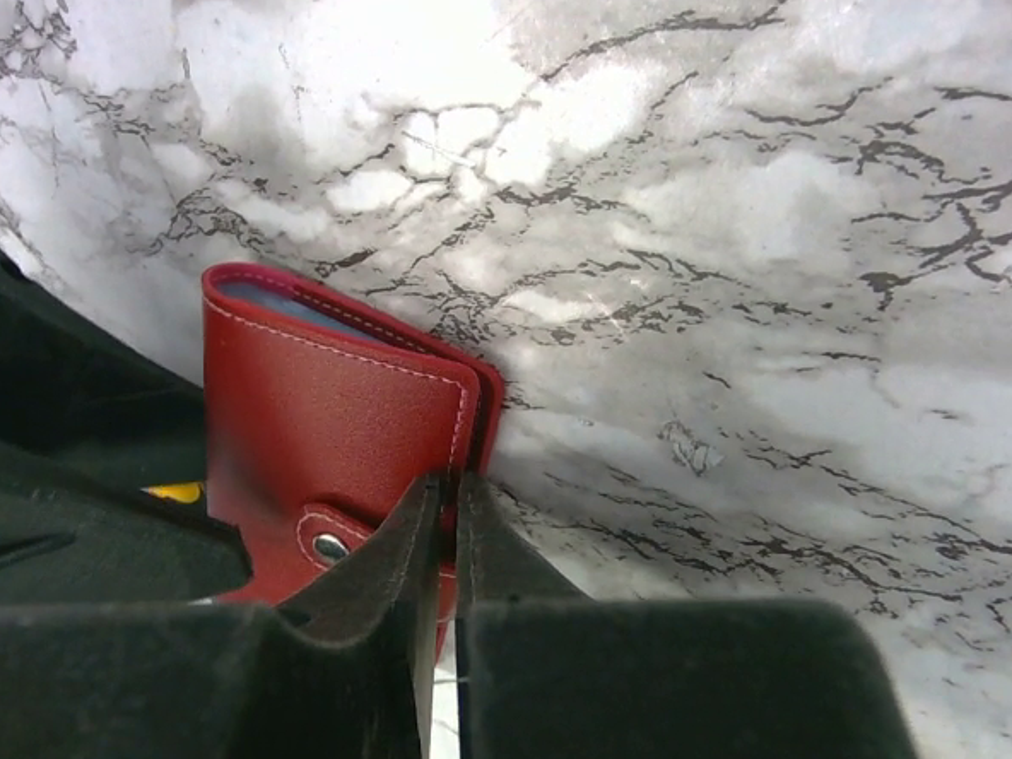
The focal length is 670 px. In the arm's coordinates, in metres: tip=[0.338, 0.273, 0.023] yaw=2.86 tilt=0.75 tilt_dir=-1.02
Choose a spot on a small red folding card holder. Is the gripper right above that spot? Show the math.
Small red folding card holder: at (337, 404)
Where the gripper would land: (480, 469)
Error right in the image ≈ -0.019 m
Error up in the image ≈ 0.022 m
Image right, in the arm's axes = (cos(yaw), sin(yaw)) = (cos(2.86), sin(2.86)) = (-0.961, 0.278)
Image up, in the arm's axes = (-sin(yaw), cos(yaw)) = (-0.278, -0.961)
Move = error right * image right + error up * image up = -0.019 * (-0.961, 0.278) + 0.022 * (-0.278, -0.961) = (0.012, -0.026) m
New position = tip + move = (0.338, 0.273) + (0.012, -0.026) = (0.350, 0.247) m
Length of the move = sqrt(0.012^2 + (-0.026)^2) = 0.029 m
Lined up (within 0.02 m)? 0.029 >= 0.02, so no
